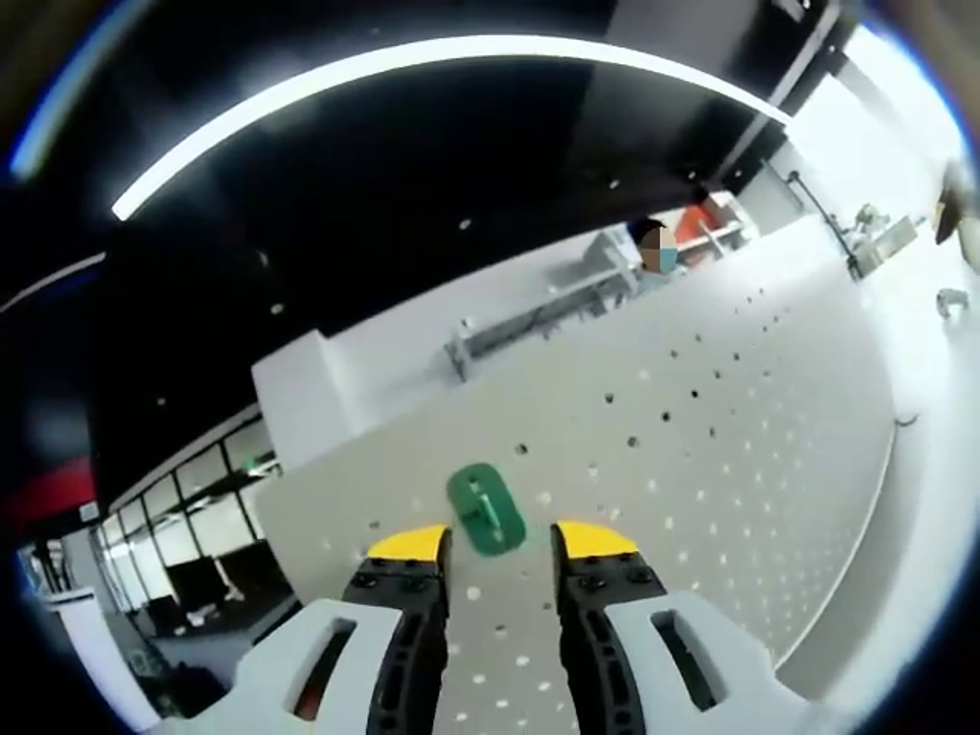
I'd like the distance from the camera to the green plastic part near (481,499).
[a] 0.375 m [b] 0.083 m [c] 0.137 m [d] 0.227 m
c

